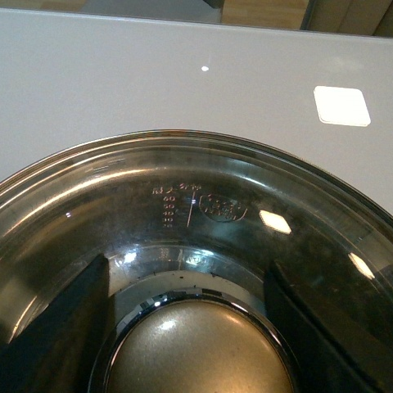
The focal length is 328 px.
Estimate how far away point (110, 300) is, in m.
0.084
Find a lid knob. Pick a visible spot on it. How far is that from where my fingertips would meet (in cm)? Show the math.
Where the fingertips would meet: at (184, 270), depth ~ 10.2 cm
Lid knob: at (192, 348), depth ~ 7.7 cm
Forward = object depth - fingertip depth = 7.7 - 10.2 = -2.5 cm
Right of the fingertips ~ 0.0 cm
Down from the fingertips ~ 1.3 cm
Straight-line distance = sqrt(forward**2 + right**2 + down**2) = sqrt((-2.5)**2 + 0.0**2 + 1.3**2) = 2.8 cm
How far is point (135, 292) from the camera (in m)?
0.085
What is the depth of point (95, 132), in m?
0.380
